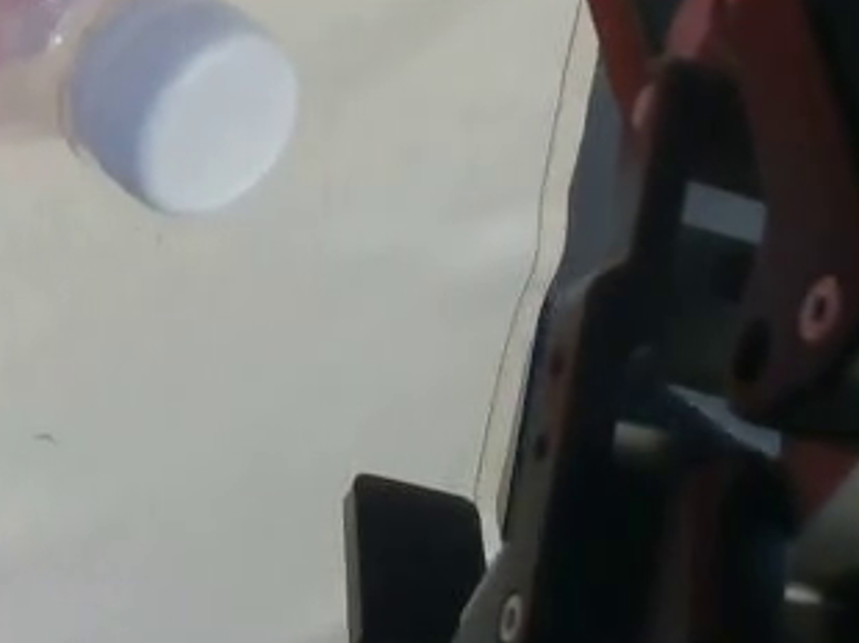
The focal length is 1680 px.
**Depth of the white cap seen at (181, 92) from the viewer in inches? Return JSON.**
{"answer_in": 9.5}

**How much jaw opening does the white cap seen at (181, 92) require in inches? Return JSON.**
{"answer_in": 1.3}

